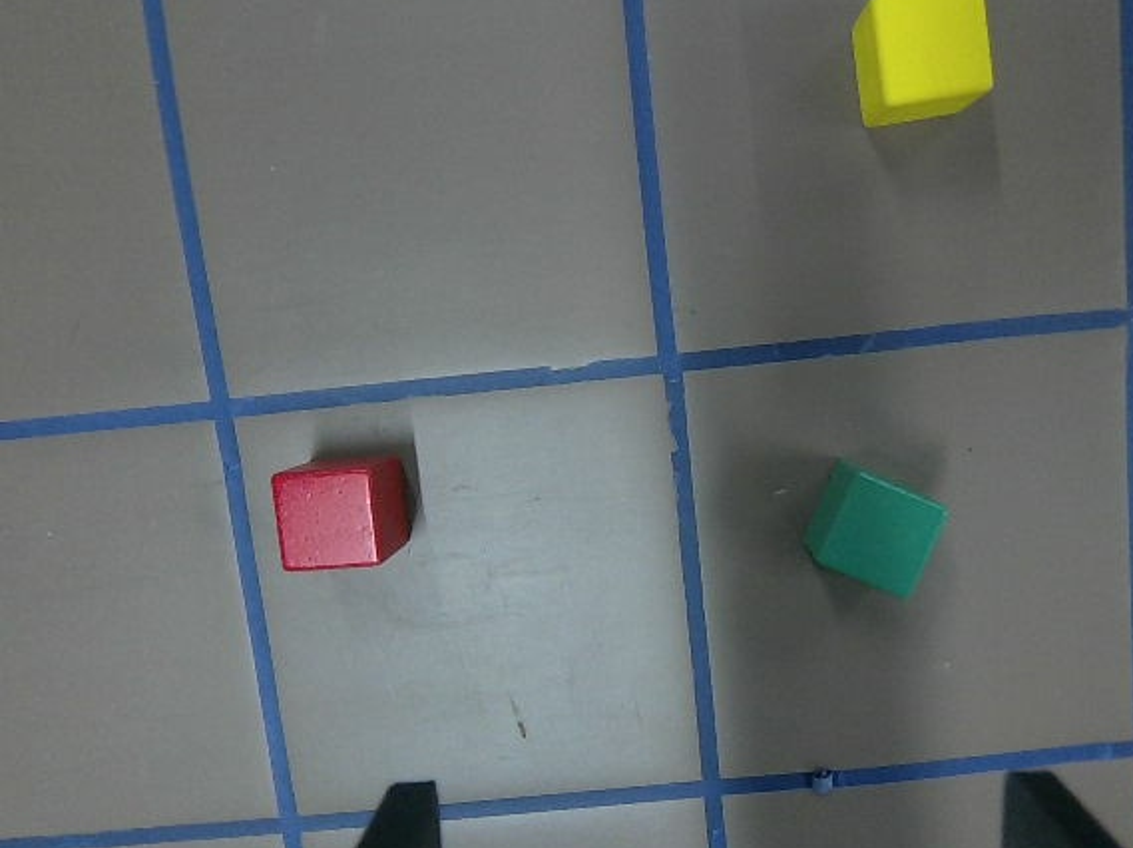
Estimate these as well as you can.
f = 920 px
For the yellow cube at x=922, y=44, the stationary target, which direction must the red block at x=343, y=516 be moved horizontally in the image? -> Right
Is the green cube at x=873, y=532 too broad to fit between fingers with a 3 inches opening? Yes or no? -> No
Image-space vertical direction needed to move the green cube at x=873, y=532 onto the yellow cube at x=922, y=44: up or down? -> Up
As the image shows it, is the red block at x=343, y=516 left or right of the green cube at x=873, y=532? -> Left
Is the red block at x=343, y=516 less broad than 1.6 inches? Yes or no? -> No
